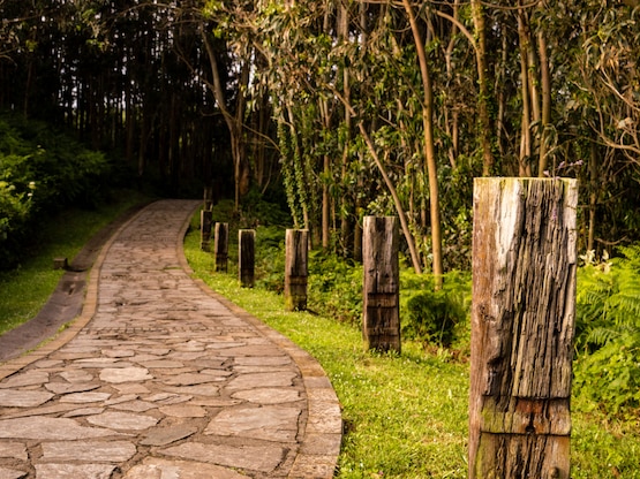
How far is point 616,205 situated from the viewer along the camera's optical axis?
10.6m

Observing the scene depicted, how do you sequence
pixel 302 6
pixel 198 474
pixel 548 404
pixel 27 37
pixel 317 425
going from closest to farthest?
pixel 548 404 → pixel 198 474 → pixel 317 425 → pixel 302 6 → pixel 27 37

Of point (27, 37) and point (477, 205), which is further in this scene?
point (27, 37)

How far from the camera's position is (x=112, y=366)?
6.17 metres

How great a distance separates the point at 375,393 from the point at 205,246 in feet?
46.2

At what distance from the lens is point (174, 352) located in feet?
22.8

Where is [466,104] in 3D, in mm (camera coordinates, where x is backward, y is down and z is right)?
(-11488, -2185, 2360)

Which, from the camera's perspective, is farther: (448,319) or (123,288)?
(123,288)

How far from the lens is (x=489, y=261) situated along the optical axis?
9.02 feet

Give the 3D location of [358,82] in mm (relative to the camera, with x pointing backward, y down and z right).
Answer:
(-12102, -2682, 648)

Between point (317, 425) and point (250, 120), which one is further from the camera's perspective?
point (250, 120)

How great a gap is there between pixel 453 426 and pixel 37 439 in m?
2.47

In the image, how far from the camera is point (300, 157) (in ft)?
56.9

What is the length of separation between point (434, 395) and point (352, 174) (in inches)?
305

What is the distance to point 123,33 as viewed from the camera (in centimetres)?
3326

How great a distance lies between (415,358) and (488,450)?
13.7 ft

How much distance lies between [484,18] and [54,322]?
7112mm

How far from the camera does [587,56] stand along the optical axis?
8.26 metres

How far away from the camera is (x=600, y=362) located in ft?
19.7

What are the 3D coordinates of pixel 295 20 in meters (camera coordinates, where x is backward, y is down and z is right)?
(-10.89, -3.37, -0.37)

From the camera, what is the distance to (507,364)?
2722 millimetres

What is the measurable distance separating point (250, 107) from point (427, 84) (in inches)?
159

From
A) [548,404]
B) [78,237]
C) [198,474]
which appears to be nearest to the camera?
[548,404]
